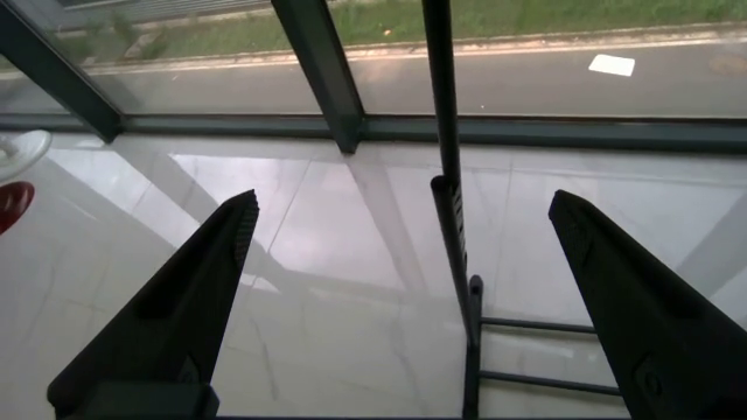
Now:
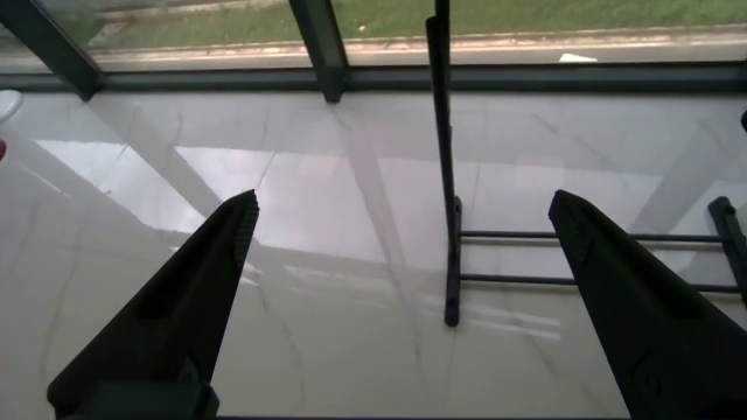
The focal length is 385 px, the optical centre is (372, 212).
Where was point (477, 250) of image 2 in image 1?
[499, 339]
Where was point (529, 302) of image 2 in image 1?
[555, 408]
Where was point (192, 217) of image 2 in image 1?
hidden
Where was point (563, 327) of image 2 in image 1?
out of view
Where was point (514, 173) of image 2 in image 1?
[542, 246]
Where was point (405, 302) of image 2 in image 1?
[418, 396]
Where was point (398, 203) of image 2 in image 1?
[414, 276]
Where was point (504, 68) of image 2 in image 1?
[535, 122]
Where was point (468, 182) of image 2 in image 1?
[491, 256]
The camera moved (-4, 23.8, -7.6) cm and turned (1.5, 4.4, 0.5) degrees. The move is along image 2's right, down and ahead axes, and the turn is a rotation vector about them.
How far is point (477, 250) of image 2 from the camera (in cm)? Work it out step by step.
Same point in image 1: (499, 339)
Lens distortion: small
With the camera's turn undone = (499, 339) rotated by (-1.5, -4.4, -0.5) degrees = (469, 346)
Parallax in y = 346 - 250 = 96 px
Pixels from centre = 346 - 212 = 134 px
Depth = (focal length * move down - pixels from centre * move ahead) / parallax = (385 * 23.8 - 134 * (-7.6)) / 96 = (9163 - (-1018.4)) / 96 = 10181.4 / 96 = 106.1 cm
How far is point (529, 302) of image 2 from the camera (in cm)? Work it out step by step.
Same point in image 1: (555, 408)
Lens distortion: small
With the camera's turn undone = (555, 408) rotated by (-1.5, -4.4, -0.5) degrees = (524, 413)
Parallax in y = 413 - 302 = 111 px
Pixels from centre = 413 - 212 = 201 px
Depth = (focal length * move down - pixels from centre * move ahead) / parallax = (385 * 23.8 - 201 * (-7.6)) / 111 = (9163 - (-1527.6)) / 111 = 10690.6 / 111 = 96.3 cm
